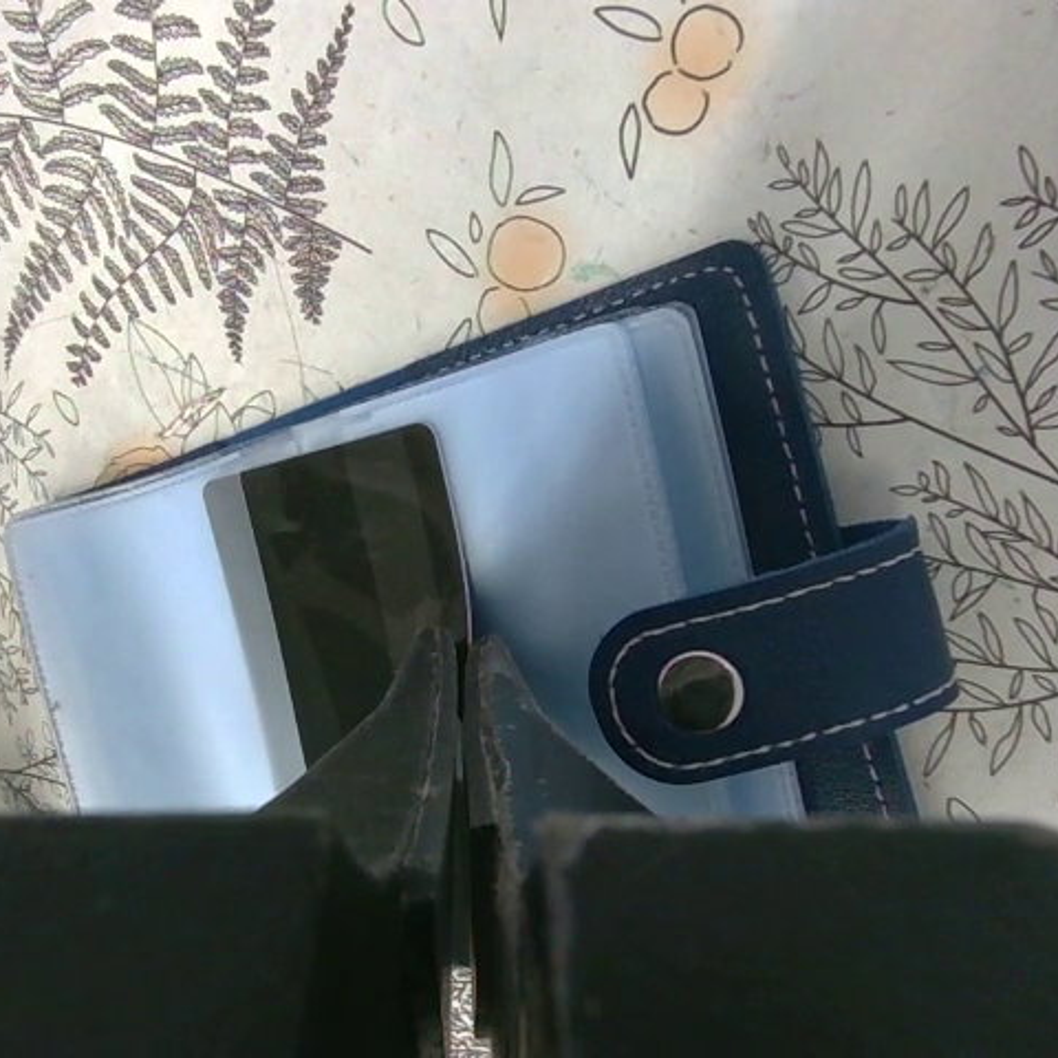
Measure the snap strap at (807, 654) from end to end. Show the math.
Real span ~ 4.2 cm
Edge pixels: (607, 736), (936, 602)
Apparent span = sqrt((936 - 607)**2 + (736 - 602)**2) = 355 px
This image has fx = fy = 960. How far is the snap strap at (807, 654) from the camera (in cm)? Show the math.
Distance = focal length * real span / apparent span = 960 * 4.2 / 355 = 11.4 cm
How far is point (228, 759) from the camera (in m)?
0.180
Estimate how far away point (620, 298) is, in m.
0.134
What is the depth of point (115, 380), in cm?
19.0
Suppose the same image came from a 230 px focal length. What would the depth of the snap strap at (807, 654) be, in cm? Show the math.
Distance = focal length * real span / apparent span = 230 * 4.2 / 355 = 2.7 cm
